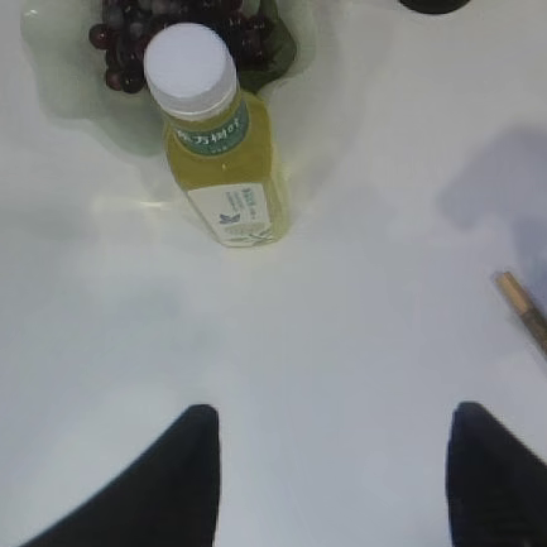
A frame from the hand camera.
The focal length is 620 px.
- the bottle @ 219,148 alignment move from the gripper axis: left 58 millimetres / up 22 millimetres
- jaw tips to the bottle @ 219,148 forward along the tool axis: 227 millimetres
